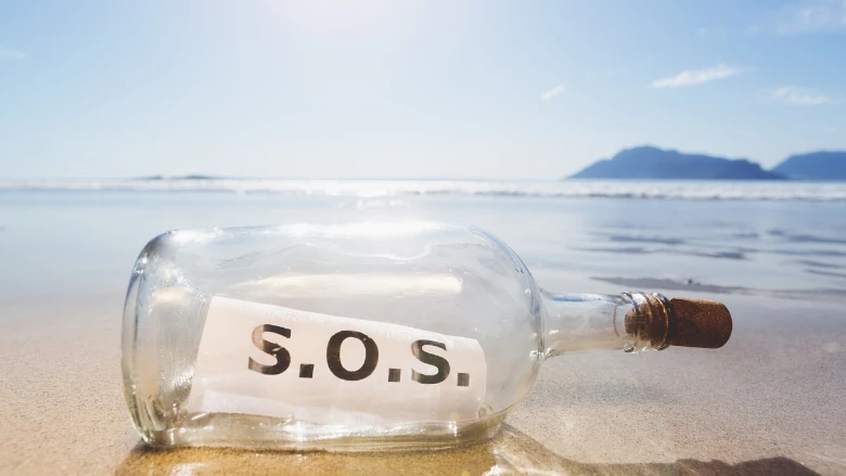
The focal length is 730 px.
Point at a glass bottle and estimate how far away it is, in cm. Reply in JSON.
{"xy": [361, 335], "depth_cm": 28.3}
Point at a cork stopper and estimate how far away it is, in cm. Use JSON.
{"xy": [678, 321], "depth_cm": 28.6}
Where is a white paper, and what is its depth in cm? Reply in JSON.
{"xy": [323, 385], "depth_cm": 27.4}
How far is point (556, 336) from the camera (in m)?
0.313
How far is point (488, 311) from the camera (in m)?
0.304
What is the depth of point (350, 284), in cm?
32.3
